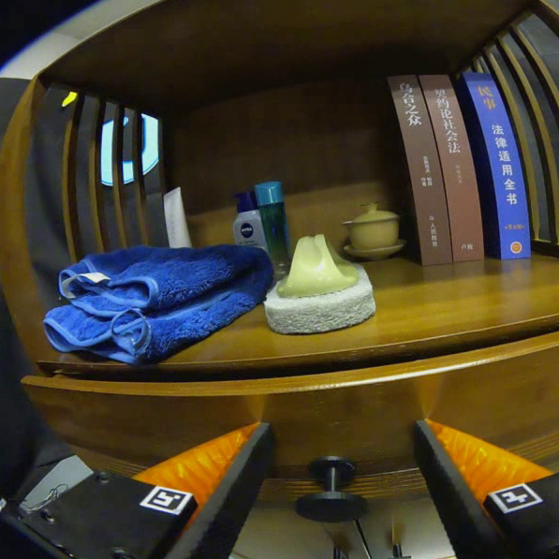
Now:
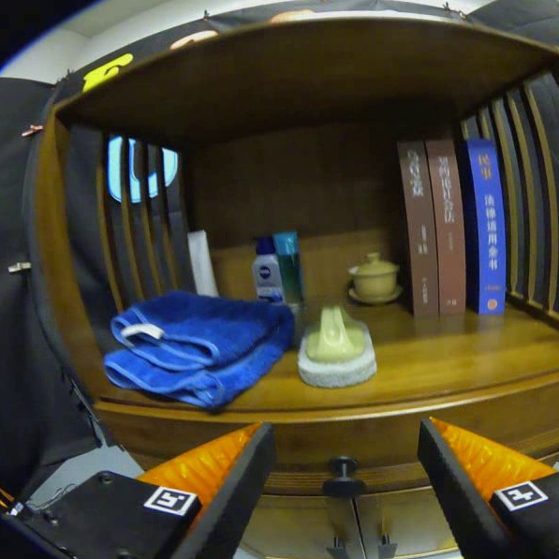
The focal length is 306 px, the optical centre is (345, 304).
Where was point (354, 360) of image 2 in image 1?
[340, 292]
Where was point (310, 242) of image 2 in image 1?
[298, 198]
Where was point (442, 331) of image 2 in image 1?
[458, 275]
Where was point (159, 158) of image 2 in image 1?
[138, 122]
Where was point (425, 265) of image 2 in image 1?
[431, 201]
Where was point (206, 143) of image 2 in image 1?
[188, 108]
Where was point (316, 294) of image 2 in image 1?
hidden
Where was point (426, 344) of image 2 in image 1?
[439, 285]
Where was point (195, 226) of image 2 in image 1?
[172, 188]
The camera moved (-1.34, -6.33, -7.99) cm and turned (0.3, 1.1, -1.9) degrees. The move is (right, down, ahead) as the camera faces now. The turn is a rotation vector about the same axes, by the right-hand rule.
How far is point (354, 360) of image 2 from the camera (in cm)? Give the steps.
Match in image 1: (340, 292)
Lens distortion: too large to triangulate
Estimated depth ≈ 26.2 cm
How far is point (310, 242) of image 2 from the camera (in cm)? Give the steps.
Match in image 1: (298, 198)
Lens distortion: too large to triangulate
Estimated depth ≈ 53.6 cm
